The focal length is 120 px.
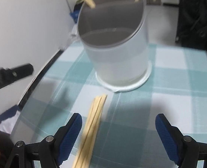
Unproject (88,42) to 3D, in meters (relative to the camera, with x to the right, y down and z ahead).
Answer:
(-0.022, -0.057, 0.156)

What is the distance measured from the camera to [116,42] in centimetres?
13.7

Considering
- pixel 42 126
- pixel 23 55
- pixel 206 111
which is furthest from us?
pixel 23 55

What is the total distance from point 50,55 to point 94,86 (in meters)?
1.047

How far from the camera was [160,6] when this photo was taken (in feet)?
5.456

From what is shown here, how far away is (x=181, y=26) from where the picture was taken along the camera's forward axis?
34.5cm

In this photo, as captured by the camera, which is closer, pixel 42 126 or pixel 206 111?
pixel 206 111

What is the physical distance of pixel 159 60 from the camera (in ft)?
0.791

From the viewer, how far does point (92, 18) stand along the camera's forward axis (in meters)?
0.176

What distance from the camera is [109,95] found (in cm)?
22.0

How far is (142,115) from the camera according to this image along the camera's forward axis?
176 millimetres

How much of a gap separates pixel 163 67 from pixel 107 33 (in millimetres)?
148

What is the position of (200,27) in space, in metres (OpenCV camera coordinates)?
(0.320, -0.197, 0.253)

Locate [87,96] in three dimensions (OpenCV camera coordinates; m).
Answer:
(-0.033, 0.025, 0.233)

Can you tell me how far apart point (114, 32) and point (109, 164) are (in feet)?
0.619

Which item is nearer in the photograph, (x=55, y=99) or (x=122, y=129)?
(x=122, y=129)

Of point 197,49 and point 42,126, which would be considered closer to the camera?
point 42,126

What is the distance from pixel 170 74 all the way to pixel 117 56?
5.21 inches

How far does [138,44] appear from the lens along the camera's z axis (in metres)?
0.144

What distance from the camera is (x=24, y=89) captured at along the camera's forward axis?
2.936ft

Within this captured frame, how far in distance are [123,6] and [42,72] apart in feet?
3.578

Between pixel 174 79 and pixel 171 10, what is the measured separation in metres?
2.070

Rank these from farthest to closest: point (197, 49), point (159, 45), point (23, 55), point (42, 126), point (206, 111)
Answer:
point (23, 55)
point (197, 49)
point (159, 45)
point (42, 126)
point (206, 111)
